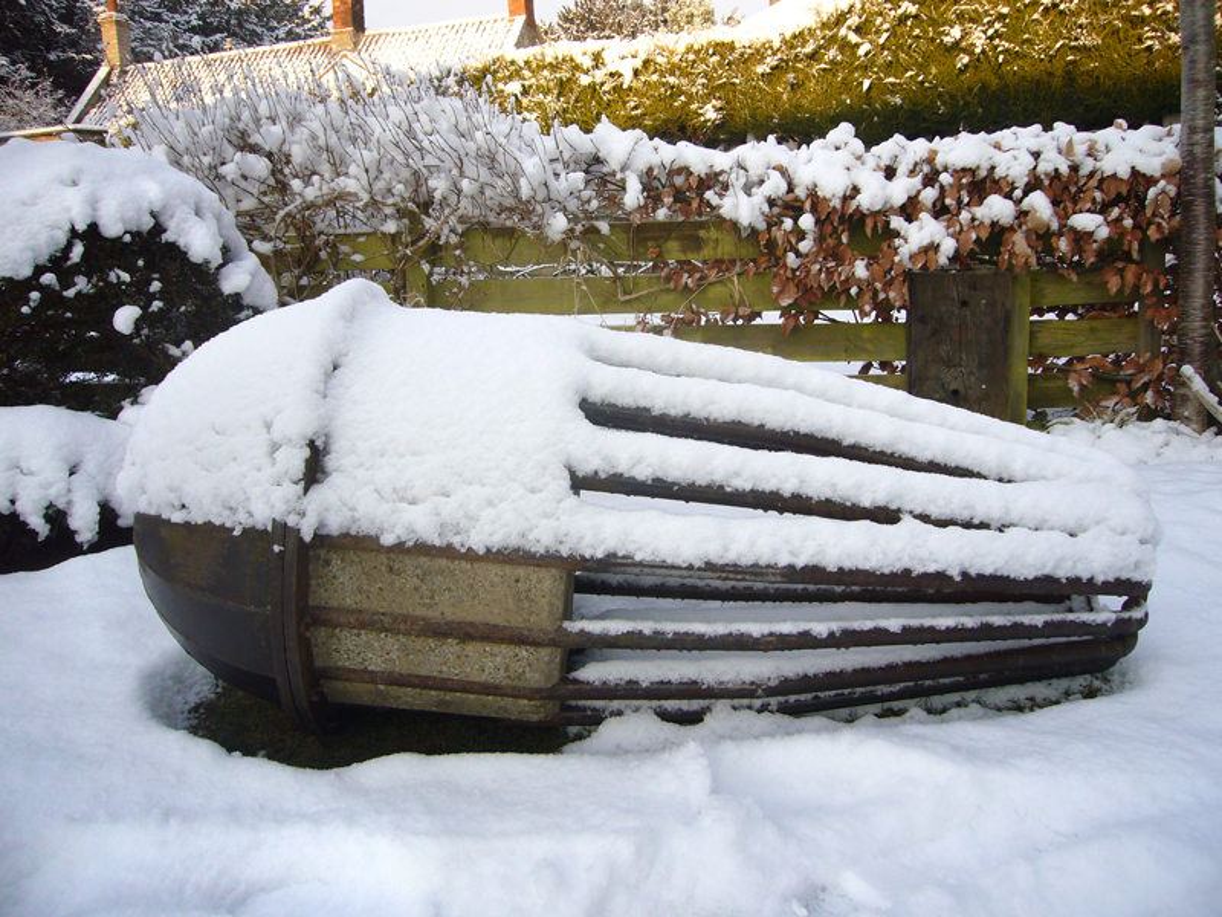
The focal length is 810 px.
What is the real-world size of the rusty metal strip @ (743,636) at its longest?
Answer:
Around 160 centimeters.
